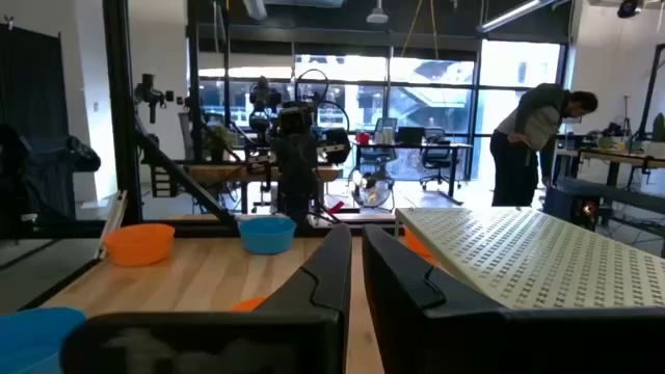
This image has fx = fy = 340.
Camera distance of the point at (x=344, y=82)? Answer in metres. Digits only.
4.83
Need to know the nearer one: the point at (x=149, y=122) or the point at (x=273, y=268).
point at (x=273, y=268)
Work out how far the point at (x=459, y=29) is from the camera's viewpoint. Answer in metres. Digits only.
4.72
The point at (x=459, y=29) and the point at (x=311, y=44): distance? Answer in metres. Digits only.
2.10
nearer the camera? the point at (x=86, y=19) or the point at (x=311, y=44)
point at (x=86, y=19)
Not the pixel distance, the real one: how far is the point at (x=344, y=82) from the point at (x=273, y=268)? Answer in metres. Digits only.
4.53
